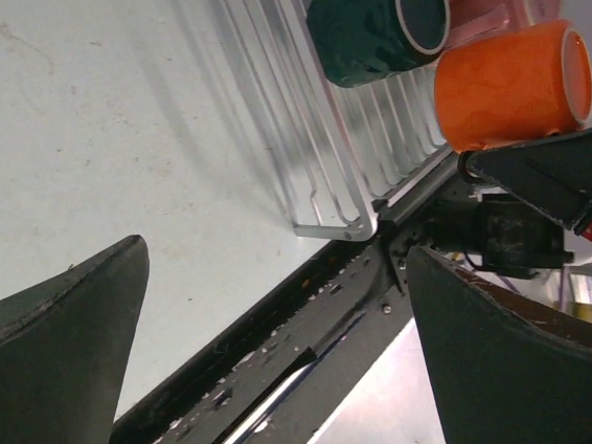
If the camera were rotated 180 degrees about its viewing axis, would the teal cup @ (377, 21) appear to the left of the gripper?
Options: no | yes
yes
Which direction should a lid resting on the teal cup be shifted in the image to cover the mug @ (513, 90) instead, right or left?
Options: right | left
right
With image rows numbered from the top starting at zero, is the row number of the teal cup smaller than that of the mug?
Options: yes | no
yes
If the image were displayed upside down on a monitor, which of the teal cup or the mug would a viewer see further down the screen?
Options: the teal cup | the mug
the teal cup
